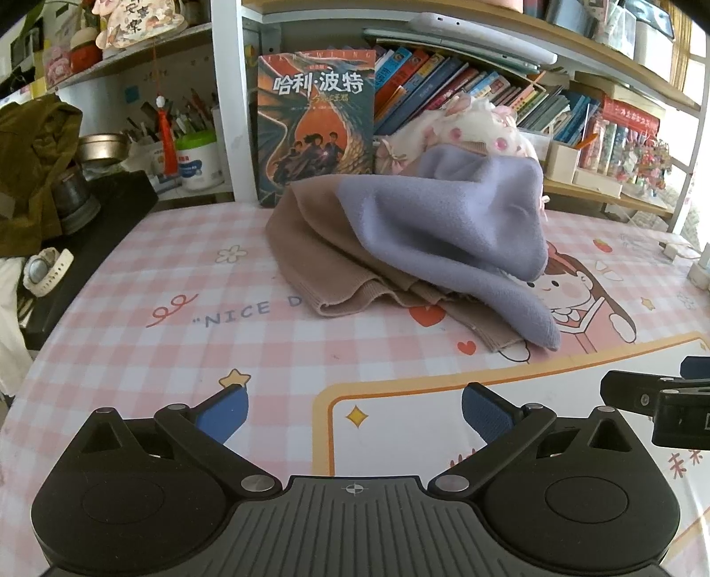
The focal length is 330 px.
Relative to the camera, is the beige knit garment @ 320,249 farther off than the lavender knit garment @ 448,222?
Yep.
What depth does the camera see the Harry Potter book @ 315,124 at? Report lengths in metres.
0.401 m.
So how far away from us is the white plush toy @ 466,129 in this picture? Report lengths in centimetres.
37.4 cm.
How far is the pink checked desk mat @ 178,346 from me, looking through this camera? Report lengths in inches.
10.5 in.
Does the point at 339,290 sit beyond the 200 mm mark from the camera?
Yep.
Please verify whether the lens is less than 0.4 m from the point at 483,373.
Yep.
